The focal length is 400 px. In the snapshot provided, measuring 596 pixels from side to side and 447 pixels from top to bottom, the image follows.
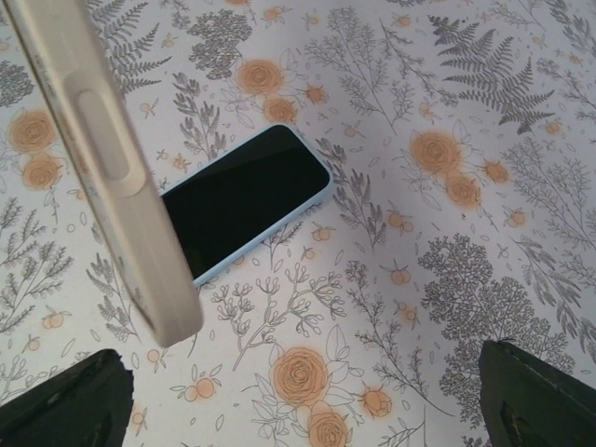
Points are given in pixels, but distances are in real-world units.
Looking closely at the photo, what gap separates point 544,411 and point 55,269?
1.026 ft

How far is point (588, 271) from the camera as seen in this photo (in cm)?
32.3

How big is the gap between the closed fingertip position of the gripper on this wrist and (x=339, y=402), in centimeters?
20.2

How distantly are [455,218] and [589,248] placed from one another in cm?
11.6

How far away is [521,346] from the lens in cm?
29.7

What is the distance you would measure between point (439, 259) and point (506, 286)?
5.7 cm

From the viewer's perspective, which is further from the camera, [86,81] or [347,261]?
[347,261]

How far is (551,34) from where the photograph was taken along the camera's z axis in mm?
416

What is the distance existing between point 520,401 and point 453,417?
227 millimetres

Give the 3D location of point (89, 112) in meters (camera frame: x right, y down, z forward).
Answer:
(-0.043, -0.023, 0.083)

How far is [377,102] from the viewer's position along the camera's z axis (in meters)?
0.367

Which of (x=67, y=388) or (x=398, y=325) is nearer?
(x=67, y=388)

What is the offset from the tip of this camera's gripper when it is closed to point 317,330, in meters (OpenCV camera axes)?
(0.012, 0.043, 0.195)

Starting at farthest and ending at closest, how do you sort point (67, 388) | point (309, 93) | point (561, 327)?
1. point (309, 93)
2. point (561, 327)
3. point (67, 388)

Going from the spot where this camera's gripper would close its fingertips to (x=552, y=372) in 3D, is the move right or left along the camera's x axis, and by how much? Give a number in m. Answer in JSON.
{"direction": "right", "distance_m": 0.046}

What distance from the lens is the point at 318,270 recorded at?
12.06 inches

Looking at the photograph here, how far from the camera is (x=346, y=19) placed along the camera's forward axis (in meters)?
0.401

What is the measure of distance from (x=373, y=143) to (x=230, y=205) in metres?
0.138

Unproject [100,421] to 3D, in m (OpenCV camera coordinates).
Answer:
(-0.042, 0.042, 0.084)

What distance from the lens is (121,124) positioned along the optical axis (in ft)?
0.283

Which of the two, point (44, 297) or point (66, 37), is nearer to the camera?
point (66, 37)

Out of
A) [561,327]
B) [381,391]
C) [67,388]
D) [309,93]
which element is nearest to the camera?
[67,388]

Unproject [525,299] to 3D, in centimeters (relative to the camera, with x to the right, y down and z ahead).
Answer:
(17.9, 6.0, 31.1)

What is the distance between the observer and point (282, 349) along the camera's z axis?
284 millimetres

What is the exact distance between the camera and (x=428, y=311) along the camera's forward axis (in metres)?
0.301

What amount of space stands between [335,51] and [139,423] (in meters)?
0.351

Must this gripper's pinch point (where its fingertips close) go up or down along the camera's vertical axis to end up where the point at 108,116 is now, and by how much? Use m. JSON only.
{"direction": "up", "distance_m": 0.057}
